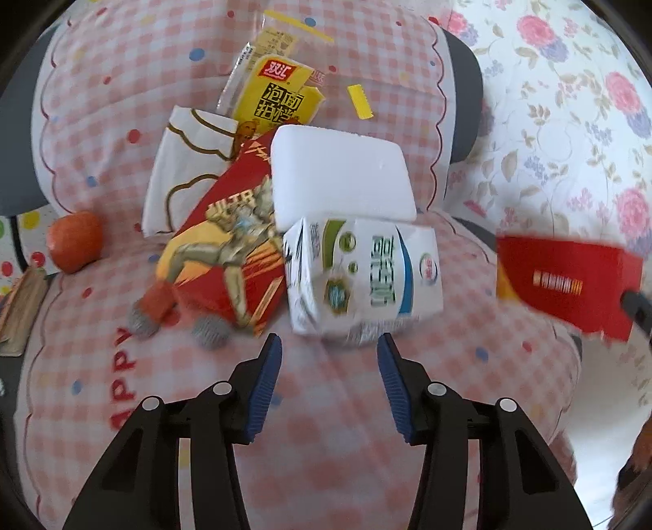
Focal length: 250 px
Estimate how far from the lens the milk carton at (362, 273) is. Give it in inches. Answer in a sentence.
Looking through the camera, the milk carton at (362, 273) is about 5.9in away.
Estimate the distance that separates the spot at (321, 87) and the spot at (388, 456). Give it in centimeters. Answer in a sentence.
The straight-line distance between the spot at (321, 87) and the spot at (388, 456) is 32.8cm.
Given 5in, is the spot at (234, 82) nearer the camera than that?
No
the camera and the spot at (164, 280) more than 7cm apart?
Yes
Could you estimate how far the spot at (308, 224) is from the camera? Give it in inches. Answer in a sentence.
In this image, the depth of the spot at (308, 224) is roughly 5.3in.
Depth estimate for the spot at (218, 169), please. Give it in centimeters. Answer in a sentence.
The distance from the camera to the spot at (218, 169) is 20.3cm.
